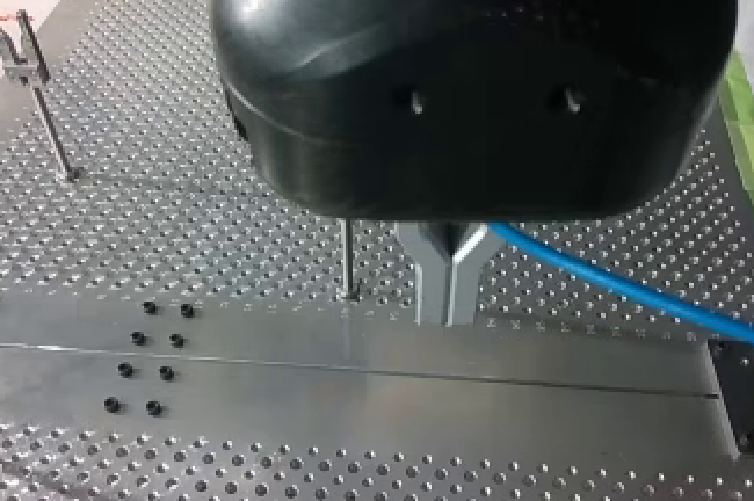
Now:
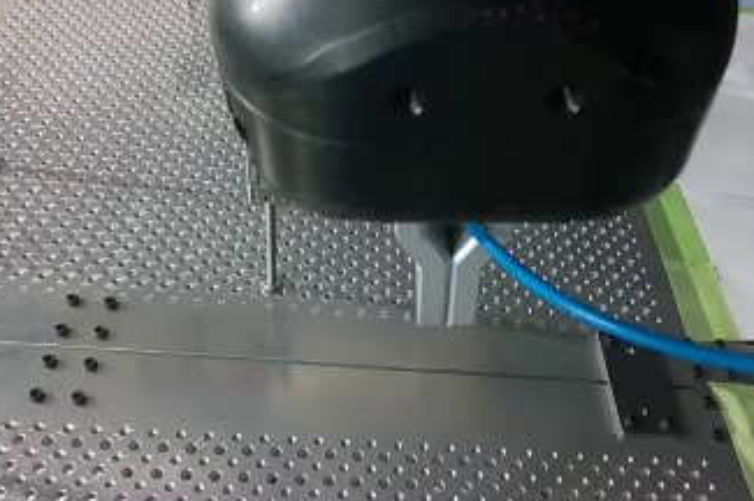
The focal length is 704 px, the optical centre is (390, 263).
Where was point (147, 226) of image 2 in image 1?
[223, 232]
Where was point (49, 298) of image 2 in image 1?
[126, 305]
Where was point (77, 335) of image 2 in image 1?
[153, 343]
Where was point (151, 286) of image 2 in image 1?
[227, 293]
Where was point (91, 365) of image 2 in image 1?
[166, 374]
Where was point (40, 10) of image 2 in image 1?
[120, 21]
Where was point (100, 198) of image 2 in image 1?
[177, 205]
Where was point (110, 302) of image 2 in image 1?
[186, 309]
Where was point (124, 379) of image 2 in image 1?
[199, 388]
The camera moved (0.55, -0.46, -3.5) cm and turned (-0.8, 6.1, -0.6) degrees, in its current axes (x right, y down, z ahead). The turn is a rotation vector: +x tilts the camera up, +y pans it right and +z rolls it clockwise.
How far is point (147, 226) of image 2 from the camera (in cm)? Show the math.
In image 1: (223, 232)
Lens distortion: small
Corrected for the turn = (223, 232) rotated by (0.8, -6.1, 0.6) degrees = (142, 219)
Parallax in y = 219 - 226 = -7 px, too small to triangulate
Depth ≈ 65.2 cm
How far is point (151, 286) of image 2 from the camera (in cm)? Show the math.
In image 1: (227, 293)
Lens distortion: small
Corrected for the turn = (227, 293) rotated by (0.8, -6.1, 0.6) degrees = (146, 282)
Parallax in x = 146 - 151 = -5 px, too small to triangulate
Depth ≈ 60.6 cm
